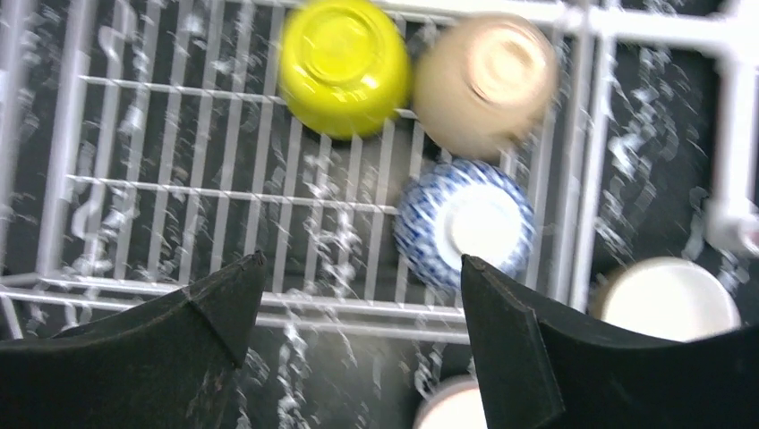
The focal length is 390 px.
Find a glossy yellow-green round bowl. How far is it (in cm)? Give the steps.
Location: (344, 55)
Edges: (279, 69), (410, 69)
Span in pixels = 410 - 279 = 131 px
True span ≈ 10.0 cm
Depth = focal length × true span / span in pixels = 390 × 10.0 / 131 = 29.8 cm
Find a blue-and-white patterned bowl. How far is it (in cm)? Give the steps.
Location: (464, 210)
Edges: (394, 237), (531, 207)
Span in pixels = √((531 - 394)² + (237 - 207)²) = 140 px
True span ≈ 11.0 cm
Depth = focal length × true span / span in pixels = 390 × 11.0 / 140 = 30.6 cm
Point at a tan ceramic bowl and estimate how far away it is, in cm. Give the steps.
Location: (489, 69)
Edges: (439, 37), (531, 130)
Span in pixels = √((531 - 439)² + (130 - 37)²) = 131 px
True span ≈ 9.9 cm
Depth = focal length × true span / span in pixels = 390 × 9.9 / 131 = 29.5 cm
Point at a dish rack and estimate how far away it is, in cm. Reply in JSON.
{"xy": [191, 174], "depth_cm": 37.1}
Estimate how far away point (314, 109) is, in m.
0.297
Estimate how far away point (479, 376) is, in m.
0.125
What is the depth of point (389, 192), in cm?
37.8
